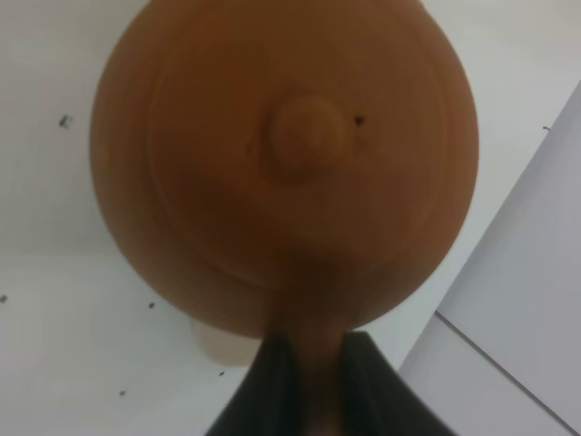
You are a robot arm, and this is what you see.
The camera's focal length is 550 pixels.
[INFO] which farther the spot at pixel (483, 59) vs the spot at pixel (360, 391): spot at pixel (483, 59)
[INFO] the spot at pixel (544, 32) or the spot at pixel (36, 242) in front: spot at pixel (36, 242)
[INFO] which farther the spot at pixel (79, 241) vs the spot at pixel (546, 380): spot at pixel (546, 380)
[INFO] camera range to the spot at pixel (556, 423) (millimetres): 413
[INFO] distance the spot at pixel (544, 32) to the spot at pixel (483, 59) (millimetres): 56
